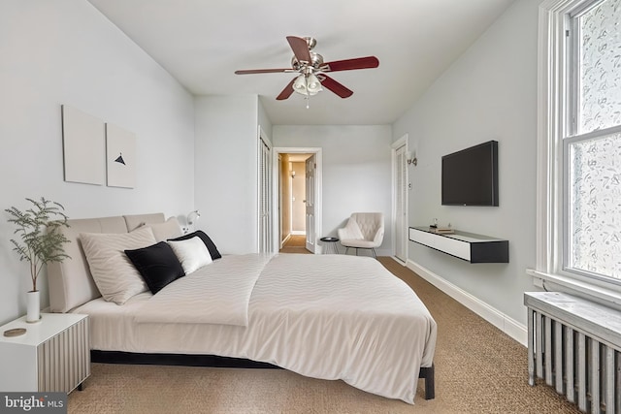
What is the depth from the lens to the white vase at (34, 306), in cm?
148.9
